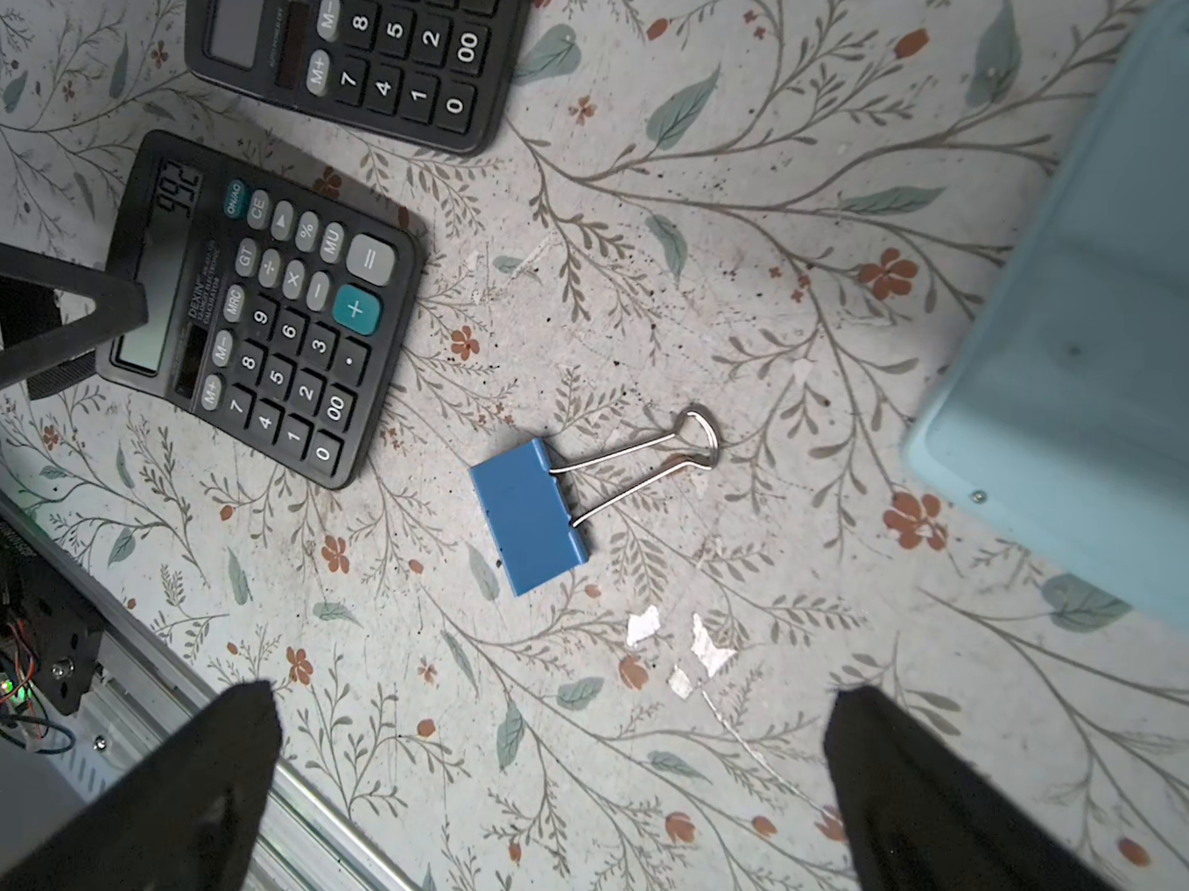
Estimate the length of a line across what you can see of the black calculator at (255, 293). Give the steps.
Real size ≈ 12.2 cm
Endpoints: (203, 417), (301, 186)
Size in the image = √((301 − 203)² + (417 − 186)²) = 251 px
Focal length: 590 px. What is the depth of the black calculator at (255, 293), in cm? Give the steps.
Depth = focal length × real size ÷ size in the image = 590 × 12.2 ÷ 251 = 28.7 cm
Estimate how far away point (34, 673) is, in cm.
39.2
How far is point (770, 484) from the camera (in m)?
0.21
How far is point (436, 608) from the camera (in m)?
0.27
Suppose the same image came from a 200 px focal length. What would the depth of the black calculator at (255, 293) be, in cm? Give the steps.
Depth = focal length × real size ÷ size in the image = 200 × 12.2 ÷ 251 = 9.7 cm
